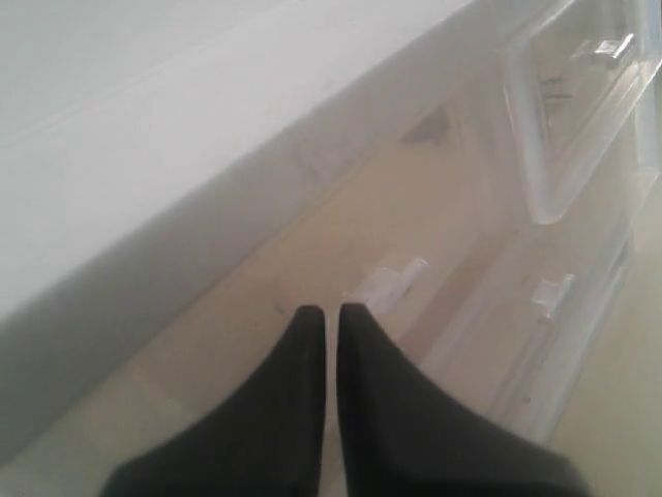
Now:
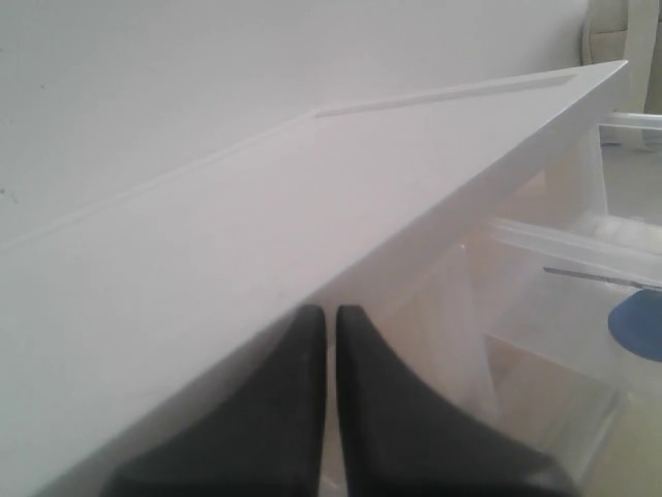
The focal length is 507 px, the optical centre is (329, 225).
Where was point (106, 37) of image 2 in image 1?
out of view
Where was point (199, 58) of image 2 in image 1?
out of view
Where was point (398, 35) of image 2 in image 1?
out of view
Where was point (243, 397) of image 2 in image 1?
on the gripper
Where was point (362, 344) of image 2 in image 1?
on the gripper
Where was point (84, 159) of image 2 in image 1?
out of view
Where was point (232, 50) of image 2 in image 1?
out of view
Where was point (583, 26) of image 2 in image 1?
out of view
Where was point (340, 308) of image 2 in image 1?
on the gripper
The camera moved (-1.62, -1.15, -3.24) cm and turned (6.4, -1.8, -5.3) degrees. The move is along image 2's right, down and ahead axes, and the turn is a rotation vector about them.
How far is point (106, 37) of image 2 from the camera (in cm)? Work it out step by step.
In image 1: out of view, so can't triangulate
Depth ≈ 30.2 cm
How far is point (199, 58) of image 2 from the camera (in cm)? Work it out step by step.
In image 1: out of view, so can't triangulate
Depth ≈ 34.4 cm
